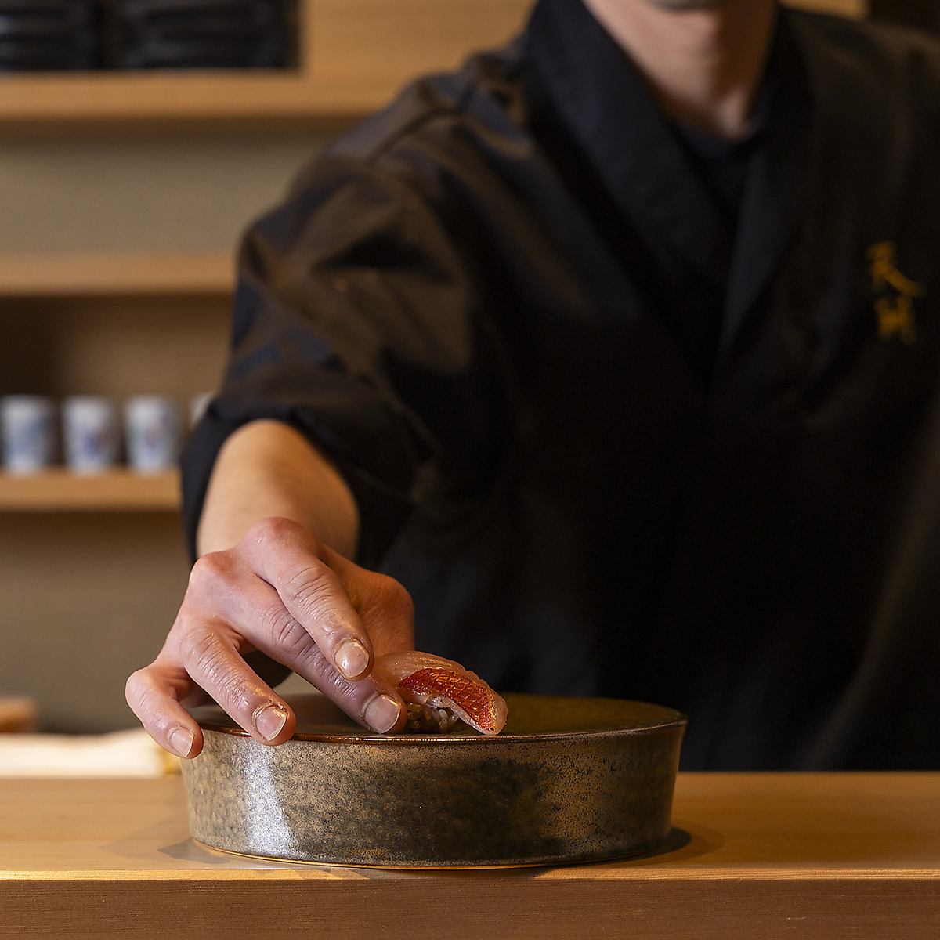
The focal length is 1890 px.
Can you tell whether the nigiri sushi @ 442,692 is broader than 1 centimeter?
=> Yes
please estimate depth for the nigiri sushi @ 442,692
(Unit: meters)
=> About 0.837 meters.
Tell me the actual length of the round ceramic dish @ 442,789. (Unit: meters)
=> around 0.206 meters
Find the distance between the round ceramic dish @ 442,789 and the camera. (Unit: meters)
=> Roughly 0.787 meters from the viewpoint.
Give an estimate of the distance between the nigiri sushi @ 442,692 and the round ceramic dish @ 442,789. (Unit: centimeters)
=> Looks like 6.1 centimeters.
